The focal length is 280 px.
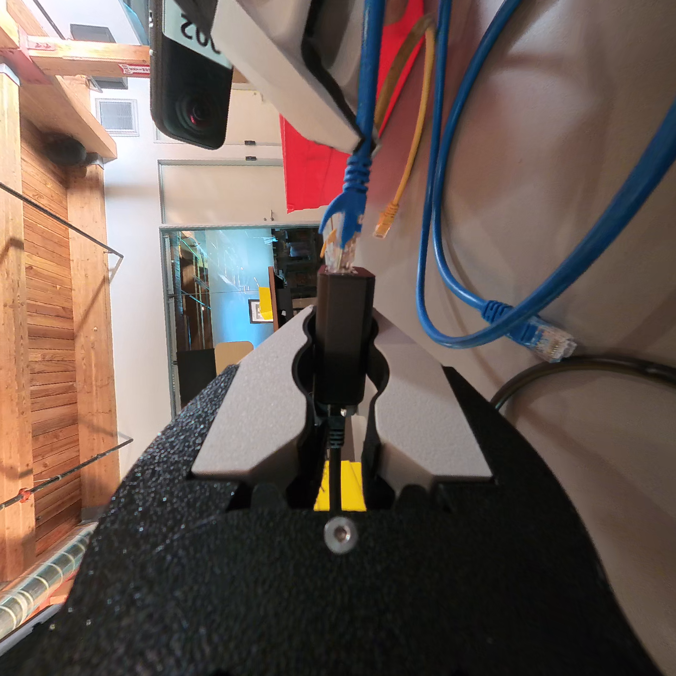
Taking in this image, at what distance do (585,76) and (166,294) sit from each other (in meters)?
4.502

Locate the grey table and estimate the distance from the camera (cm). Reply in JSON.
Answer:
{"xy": [549, 183], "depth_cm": 12.0}

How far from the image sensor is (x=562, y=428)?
4.89 inches

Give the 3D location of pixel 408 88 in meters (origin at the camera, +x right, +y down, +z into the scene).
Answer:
(0.058, -0.207, 0.235)

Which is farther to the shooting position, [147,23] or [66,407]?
[147,23]

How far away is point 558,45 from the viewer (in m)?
0.111

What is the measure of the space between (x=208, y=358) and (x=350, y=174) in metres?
1.838

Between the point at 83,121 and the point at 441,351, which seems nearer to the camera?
the point at 441,351

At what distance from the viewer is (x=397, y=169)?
0.891ft

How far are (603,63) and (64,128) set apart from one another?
16.907 feet

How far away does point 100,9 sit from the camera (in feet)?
11.076

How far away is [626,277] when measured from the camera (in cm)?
9.6

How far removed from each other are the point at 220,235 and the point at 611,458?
15.247 ft

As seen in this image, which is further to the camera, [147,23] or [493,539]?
[147,23]

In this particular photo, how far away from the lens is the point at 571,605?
42 millimetres

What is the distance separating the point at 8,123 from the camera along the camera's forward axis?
251.6 cm

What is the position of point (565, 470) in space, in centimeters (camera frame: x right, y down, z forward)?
(10.0, 5.8, 12.4)

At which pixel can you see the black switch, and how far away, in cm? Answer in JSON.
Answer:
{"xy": [344, 329], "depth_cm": 10.3}

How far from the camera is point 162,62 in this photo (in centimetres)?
16.2
